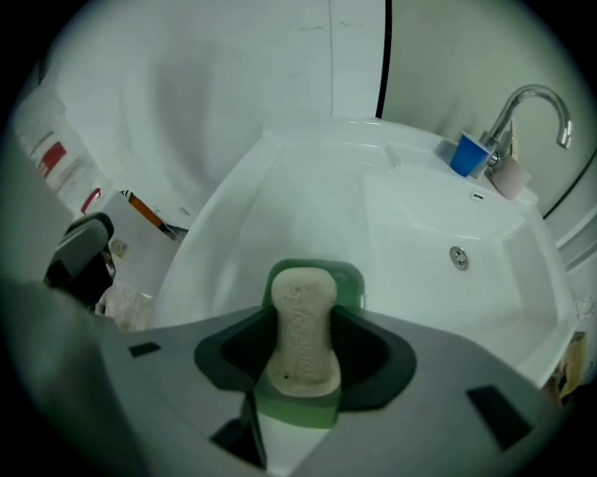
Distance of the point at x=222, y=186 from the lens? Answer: 19.2 centimeters
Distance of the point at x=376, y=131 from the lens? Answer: 23.6 centimeters
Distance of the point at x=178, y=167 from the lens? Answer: 47.4 centimeters
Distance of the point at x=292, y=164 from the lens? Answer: 23.1 centimeters
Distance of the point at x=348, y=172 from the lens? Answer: 21.6 centimeters
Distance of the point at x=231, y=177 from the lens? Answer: 20.4 centimeters
